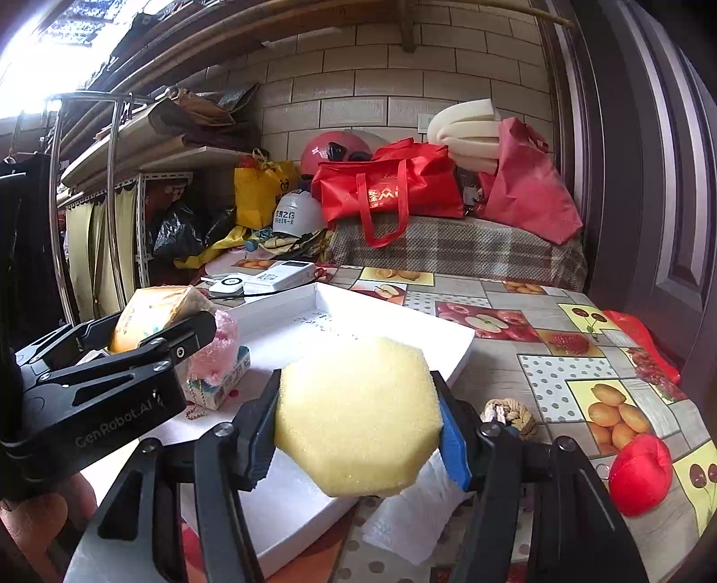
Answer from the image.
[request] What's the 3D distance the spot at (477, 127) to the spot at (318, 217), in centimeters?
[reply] 57.2 centimeters
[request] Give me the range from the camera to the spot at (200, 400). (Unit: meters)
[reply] 0.204 meters
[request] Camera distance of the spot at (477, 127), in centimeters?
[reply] 60.2 centimeters
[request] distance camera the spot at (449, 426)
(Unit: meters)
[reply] 0.079 meters
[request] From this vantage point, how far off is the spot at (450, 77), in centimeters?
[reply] 75.9 centimeters
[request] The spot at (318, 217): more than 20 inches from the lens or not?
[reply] yes
